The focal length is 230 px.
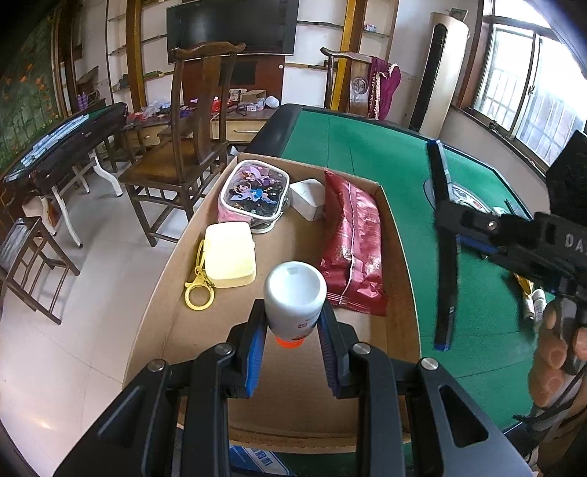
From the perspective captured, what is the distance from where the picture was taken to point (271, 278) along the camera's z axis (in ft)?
0.317

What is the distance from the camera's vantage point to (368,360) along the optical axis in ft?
0.230

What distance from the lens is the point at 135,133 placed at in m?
1.595

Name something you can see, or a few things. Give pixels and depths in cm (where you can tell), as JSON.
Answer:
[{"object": "small white block", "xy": [307, 197], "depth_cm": 26.2}, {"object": "red foil pouch", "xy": [352, 242], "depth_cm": 21.2}, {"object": "clear cartoon-printed zip pouch", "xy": [252, 190]}, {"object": "pale yellow plastic case", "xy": [229, 258], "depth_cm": 19.6}, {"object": "open brown cardboard box", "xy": [397, 257], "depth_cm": 21.5}]

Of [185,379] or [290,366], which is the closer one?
[185,379]

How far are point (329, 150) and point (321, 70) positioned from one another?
196.2cm

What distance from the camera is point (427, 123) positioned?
1.543m

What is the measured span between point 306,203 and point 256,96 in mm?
2006

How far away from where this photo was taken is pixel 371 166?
0.409 metres

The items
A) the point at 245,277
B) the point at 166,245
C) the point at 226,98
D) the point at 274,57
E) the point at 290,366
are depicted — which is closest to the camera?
the point at 290,366

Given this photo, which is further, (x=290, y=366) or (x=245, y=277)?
(x=245, y=277)

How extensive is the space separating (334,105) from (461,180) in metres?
1.767

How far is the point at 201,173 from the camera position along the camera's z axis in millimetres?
873

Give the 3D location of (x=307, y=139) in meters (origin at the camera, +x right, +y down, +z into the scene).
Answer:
(0.033, -0.237, 0.459)

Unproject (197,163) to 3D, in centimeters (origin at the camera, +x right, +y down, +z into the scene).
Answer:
(-40.8, -36.0, 85.7)

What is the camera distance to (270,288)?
0.094 metres

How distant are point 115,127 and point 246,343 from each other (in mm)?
1755

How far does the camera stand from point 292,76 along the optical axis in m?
1.739
